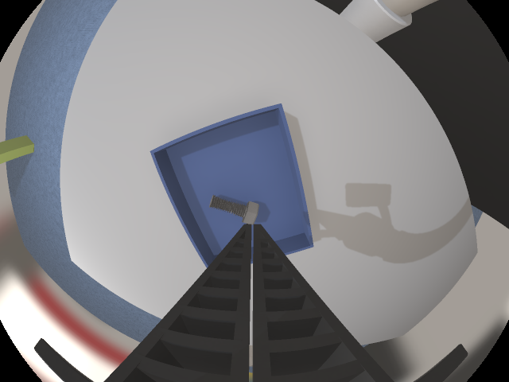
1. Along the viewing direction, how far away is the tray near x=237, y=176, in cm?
20.3cm
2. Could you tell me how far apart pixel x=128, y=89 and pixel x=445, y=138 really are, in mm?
520mm
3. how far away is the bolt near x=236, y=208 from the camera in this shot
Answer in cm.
19.8cm
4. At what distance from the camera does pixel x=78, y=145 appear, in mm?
180mm
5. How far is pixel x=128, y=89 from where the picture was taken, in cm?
16.2cm
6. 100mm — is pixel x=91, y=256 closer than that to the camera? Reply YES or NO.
NO
